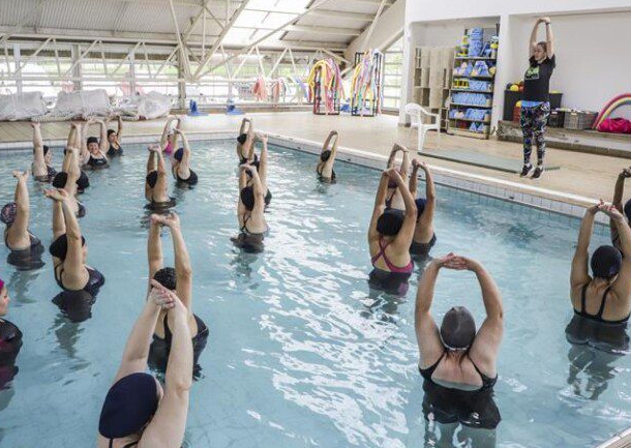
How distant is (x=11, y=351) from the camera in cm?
375

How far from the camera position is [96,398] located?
3680mm

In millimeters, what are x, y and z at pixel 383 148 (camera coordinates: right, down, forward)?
(1341, -1498, 12162)

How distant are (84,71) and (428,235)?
16.9 m

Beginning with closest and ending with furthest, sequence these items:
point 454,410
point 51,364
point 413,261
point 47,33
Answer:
point 454,410, point 51,364, point 413,261, point 47,33

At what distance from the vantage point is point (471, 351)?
10.3 ft

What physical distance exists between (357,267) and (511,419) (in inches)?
106

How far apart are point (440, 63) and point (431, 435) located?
44.9 ft

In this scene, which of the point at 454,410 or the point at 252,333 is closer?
the point at 454,410

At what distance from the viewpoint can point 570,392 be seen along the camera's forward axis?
3.88m

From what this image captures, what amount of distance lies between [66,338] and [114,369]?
0.63m

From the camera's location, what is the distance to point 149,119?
1736 centimetres

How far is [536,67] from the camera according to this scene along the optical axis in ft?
27.3

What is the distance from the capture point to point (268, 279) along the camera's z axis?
568 cm

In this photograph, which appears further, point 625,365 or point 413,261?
point 413,261

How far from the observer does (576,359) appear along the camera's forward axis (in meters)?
4.30

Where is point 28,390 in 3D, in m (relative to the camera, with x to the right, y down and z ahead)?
(-1.77, 1.02, 3.69)

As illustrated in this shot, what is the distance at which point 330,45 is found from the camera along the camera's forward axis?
2438 cm

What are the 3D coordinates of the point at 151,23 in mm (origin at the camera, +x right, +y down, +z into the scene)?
(-5243, -6416, 19384)

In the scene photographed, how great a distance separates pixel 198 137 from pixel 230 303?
963cm

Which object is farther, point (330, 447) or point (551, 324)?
point (551, 324)

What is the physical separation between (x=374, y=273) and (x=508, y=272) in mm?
1633

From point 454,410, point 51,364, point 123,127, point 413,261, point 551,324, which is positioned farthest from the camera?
point 123,127
